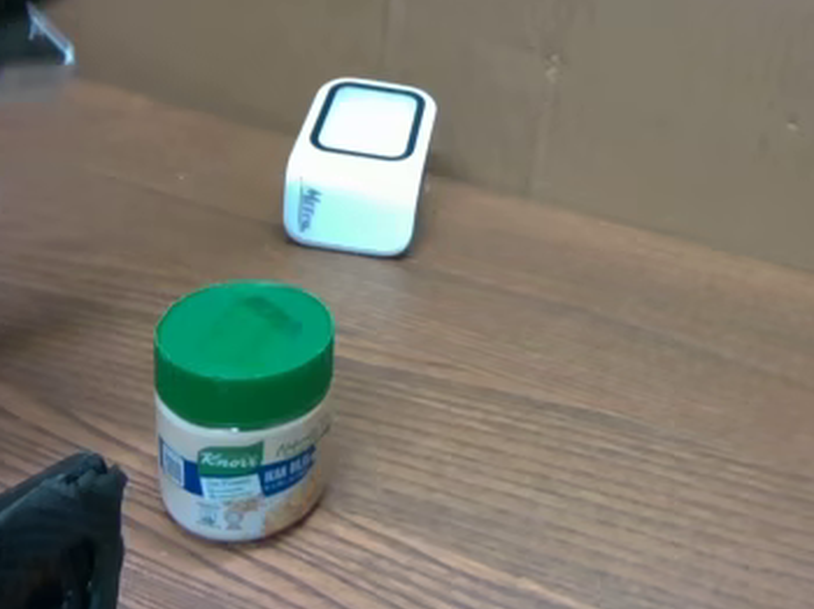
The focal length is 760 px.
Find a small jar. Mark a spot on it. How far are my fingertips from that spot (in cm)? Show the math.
Where the fingertips would meet: pixel (517, 496), depth: about 9.5 cm
Small jar: pixel (243, 354), depth: about 26.7 cm
Ahead = object depth - fingertip depth = 26.7 - 9.5 = 17.2 cm
Right of the fingertips: about -9.8 cm
Down from the fingertips: about 1.3 cm
Total distance = sqrt(ahead^2 + right^2 + down^2) = sqrt(17.2^2 + (-9.8)^2 + 1.3^2) = 19.8 cm
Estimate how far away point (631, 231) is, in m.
0.632
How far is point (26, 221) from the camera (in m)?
0.493
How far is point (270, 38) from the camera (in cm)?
68.5
